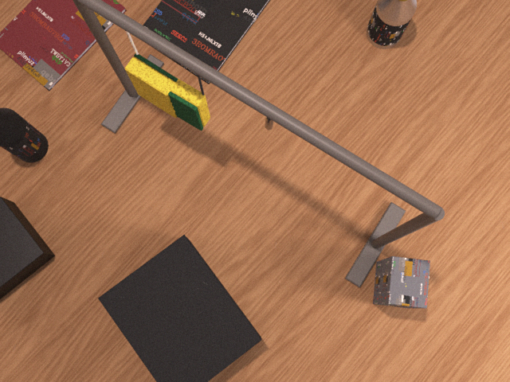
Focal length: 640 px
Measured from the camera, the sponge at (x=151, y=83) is eighty-nine centimetres away.
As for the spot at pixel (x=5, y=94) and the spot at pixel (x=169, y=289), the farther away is the spot at pixel (x=5, y=94).
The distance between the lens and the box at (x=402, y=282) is ninety-nine centimetres.
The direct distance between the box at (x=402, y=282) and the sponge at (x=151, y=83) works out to forty-eight centimetres.
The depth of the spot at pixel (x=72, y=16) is one hundred twenty centimetres.
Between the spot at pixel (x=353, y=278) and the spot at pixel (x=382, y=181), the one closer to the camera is the spot at pixel (x=382, y=181).
